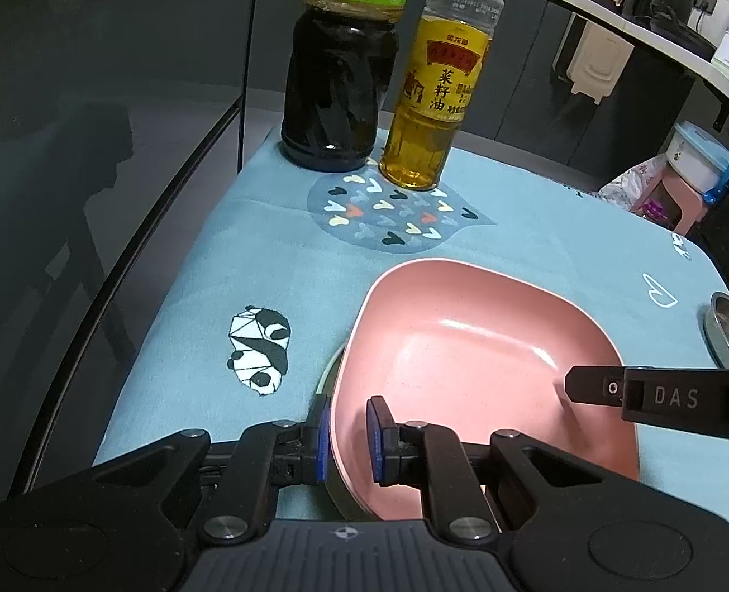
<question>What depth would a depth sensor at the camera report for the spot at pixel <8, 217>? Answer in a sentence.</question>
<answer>Looking through the camera, the spot at pixel <8, 217> is about 18.3 centimeters away.</answer>
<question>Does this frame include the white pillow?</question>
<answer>No</answer>
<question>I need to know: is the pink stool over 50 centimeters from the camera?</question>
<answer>Yes</answer>
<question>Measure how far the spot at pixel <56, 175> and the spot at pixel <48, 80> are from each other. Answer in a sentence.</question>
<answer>The spot at pixel <56, 175> and the spot at pixel <48, 80> are 7.0 centimeters apart.</answer>
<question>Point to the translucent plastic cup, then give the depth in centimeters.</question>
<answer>I don't see any translucent plastic cup in this image.</answer>
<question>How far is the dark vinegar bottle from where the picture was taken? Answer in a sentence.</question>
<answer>The distance between the lens and the dark vinegar bottle is 27.7 centimeters.</answer>
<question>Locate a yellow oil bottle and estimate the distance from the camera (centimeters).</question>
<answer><430, 96>, 28.5 centimeters</answer>
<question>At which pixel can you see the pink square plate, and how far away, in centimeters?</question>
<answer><481, 358>, 20.6 centimeters</answer>
